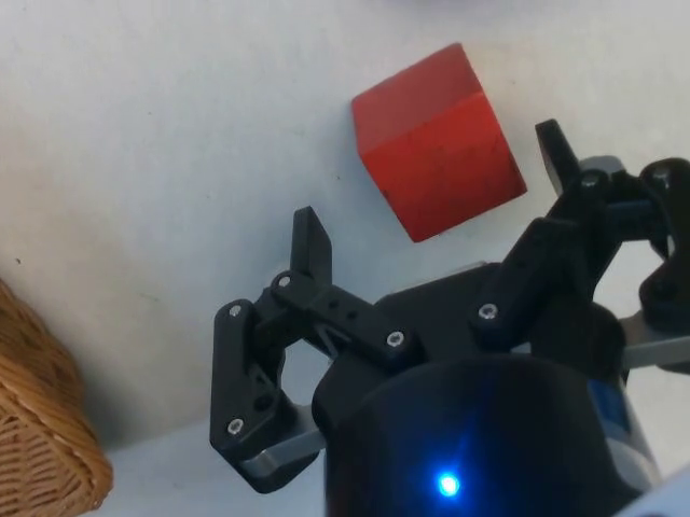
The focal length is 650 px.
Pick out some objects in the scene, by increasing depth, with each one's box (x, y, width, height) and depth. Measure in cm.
red block: [353, 44, 173, 197]; 23.5 cm
brown wicker basket: [0, 281, 112, 236]; 35.3 cm

